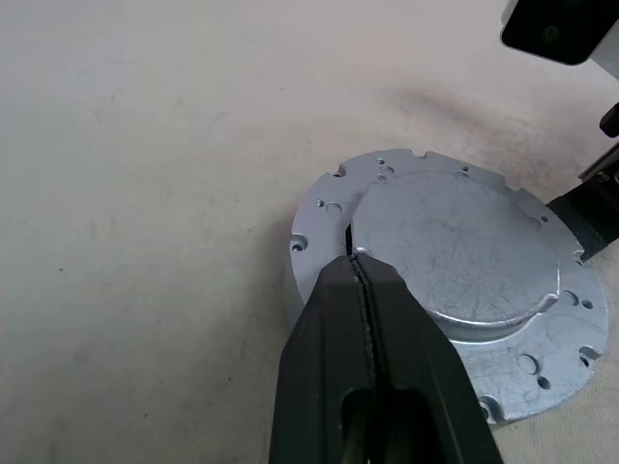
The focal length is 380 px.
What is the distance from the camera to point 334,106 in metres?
0.217

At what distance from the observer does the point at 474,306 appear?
0.329ft

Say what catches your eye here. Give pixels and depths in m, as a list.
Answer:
- round silver-grey metal lid (456, 255): 0.111 m

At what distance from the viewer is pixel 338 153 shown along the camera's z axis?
0.190 meters

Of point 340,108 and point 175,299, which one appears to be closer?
point 175,299

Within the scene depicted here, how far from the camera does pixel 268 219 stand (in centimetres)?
15.6

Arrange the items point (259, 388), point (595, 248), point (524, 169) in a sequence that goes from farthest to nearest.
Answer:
point (524, 169) → point (595, 248) → point (259, 388)

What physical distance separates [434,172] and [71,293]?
0.130 meters

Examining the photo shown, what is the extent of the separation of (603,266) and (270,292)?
0.150m

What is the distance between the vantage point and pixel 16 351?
11.2cm

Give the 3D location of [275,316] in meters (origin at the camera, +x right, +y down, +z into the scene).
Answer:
(-0.011, 0.027, 0.128)

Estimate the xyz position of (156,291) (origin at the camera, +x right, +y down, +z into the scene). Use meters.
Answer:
(-0.052, 0.019, 0.129)

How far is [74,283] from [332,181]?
0.308 ft

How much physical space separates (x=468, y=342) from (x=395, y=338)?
0.156 feet

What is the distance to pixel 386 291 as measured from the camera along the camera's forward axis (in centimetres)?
7.2

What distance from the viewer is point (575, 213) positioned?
157mm

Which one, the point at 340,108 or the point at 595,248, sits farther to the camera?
the point at 340,108

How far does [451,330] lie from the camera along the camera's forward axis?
9.8cm
